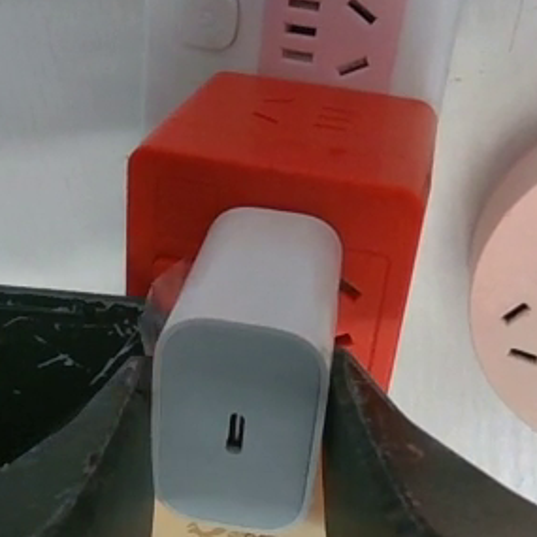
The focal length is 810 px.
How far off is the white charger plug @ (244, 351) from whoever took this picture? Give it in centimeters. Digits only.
12.3

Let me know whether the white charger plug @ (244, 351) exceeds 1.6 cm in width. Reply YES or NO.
YES

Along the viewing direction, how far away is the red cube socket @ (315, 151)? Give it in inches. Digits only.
6.4

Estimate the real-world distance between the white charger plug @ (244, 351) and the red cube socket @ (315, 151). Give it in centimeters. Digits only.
5.5

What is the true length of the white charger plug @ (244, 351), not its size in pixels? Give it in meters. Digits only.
0.056

